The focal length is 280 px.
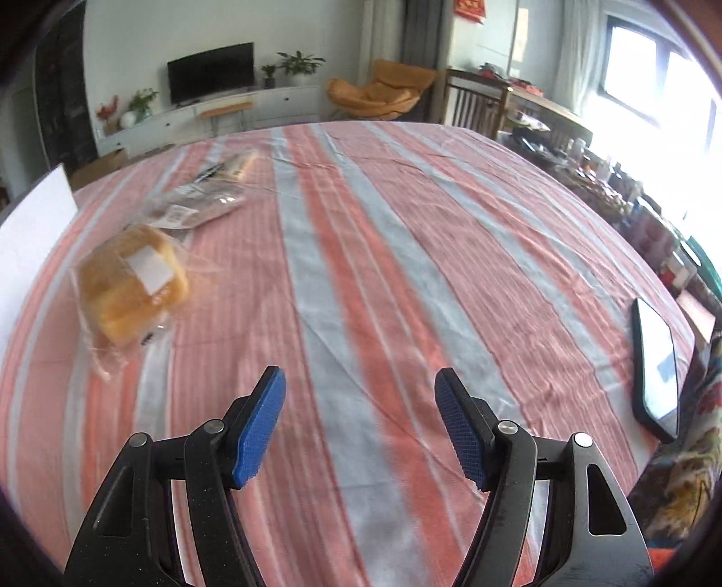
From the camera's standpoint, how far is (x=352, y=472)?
0.112 m

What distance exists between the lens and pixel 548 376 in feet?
0.480

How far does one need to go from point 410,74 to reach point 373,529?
8.557ft

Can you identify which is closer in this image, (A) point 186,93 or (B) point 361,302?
(B) point 361,302

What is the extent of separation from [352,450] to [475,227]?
0.761 feet

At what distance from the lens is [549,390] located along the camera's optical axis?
139 millimetres

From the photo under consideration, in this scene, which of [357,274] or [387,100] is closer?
[357,274]

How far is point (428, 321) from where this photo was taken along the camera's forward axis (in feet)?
0.572

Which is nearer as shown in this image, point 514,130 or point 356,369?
point 356,369

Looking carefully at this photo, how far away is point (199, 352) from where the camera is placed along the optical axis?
0.149m

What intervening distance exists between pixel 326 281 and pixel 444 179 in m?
0.238

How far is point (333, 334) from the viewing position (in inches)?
6.48

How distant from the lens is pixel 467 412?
0.080 m

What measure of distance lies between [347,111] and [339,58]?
111.9cm

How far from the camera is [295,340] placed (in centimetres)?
16.0

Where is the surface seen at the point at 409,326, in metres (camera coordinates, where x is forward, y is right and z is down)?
(0.171, 0.033, 0.018)

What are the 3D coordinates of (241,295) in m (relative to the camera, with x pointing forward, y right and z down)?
(0.181, -0.080, -0.002)

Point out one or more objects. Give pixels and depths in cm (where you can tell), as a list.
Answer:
- black flat-screen television (210, 72)
- long low white media cabinet (272, 103): 207.1 cm
- bagged bread (131, 284): 12.1 cm
- striped tablecloth (384, 252): 21.8 cm
